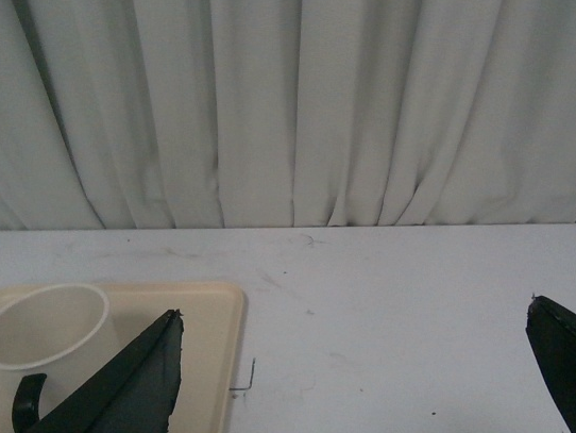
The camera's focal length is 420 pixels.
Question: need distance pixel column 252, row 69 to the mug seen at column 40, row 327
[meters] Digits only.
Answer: 0.339

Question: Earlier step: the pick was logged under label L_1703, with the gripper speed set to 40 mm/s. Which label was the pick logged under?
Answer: L_1703

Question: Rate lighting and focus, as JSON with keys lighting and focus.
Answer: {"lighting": "soft and fairly even", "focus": "mostly clear"}

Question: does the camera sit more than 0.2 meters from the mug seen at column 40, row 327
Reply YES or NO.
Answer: YES

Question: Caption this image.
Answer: A pale mug with a black handle is by a beige tray on a white surface, with dark gripper fingers at the edges of the view.

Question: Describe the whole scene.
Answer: A white, slightly marked surface fills the lower part of the view, with light grey curtains hanging behind it. At the lower left are a beige tray with rounded corners and a pale mug with a black handle. Dark gripper fingers come in from the lower left and the right edge.

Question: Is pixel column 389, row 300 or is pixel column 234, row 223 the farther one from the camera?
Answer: pixel column 234, row 223

